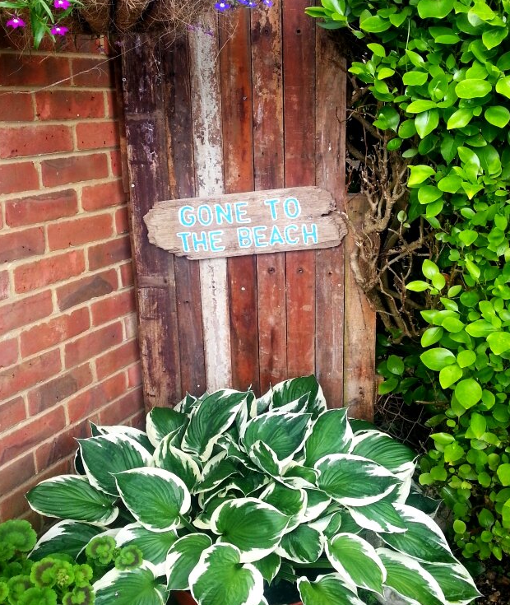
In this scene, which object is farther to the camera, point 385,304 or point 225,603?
point 385,304

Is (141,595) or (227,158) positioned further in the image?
(227,158)

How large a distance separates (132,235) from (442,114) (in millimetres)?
1119

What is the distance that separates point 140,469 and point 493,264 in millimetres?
1198

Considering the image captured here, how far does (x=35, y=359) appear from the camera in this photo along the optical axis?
189cm

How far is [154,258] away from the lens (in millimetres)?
2213

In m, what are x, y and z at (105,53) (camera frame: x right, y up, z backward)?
(-0.50, 0.84, -2.05)

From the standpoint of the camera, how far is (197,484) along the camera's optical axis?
1.89 metres

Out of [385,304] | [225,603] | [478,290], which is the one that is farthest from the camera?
[385,304]

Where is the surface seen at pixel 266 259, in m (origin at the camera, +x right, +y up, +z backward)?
(0.04, 0.15, -2.15)

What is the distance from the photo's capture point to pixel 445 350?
72.6 inches

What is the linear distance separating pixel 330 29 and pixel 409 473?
4.58 feet

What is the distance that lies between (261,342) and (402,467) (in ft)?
2.13

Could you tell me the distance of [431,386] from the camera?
223cm

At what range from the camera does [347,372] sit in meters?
2.23

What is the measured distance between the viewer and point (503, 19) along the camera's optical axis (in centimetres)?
154

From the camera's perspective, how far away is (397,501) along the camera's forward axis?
6.15ft

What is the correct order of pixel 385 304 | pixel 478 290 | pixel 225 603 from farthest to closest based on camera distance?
pixel 385 304, pixel 478 290, pixel 225 603

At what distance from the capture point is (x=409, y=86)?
5.78 feet

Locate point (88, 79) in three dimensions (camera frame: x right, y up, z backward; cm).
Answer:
(-54, 73, -199)

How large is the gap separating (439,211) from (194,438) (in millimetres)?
1047

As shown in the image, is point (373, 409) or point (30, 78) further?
point (373, 409)

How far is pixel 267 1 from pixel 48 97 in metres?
0.71
